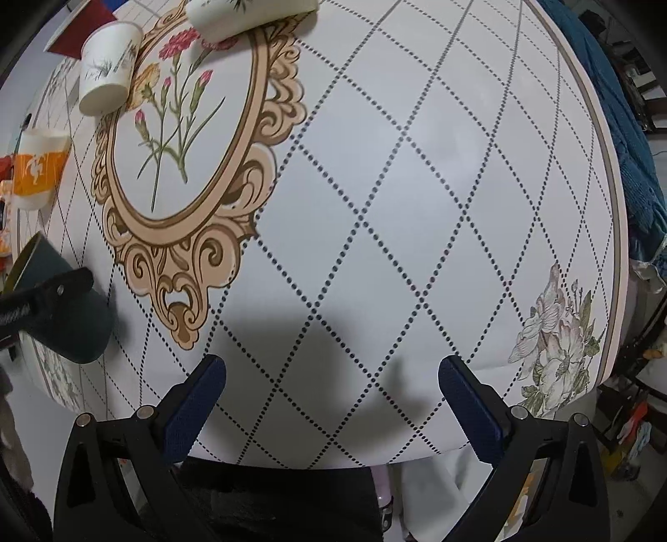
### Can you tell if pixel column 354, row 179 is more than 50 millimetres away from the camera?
yes

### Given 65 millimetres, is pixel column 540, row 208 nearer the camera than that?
no

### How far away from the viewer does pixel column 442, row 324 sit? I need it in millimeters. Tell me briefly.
Looks like 139 millimetres.

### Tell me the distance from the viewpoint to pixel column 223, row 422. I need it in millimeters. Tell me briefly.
Depth: 161 millimetres.

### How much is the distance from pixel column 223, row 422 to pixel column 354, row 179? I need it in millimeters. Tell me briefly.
~190 millimetres

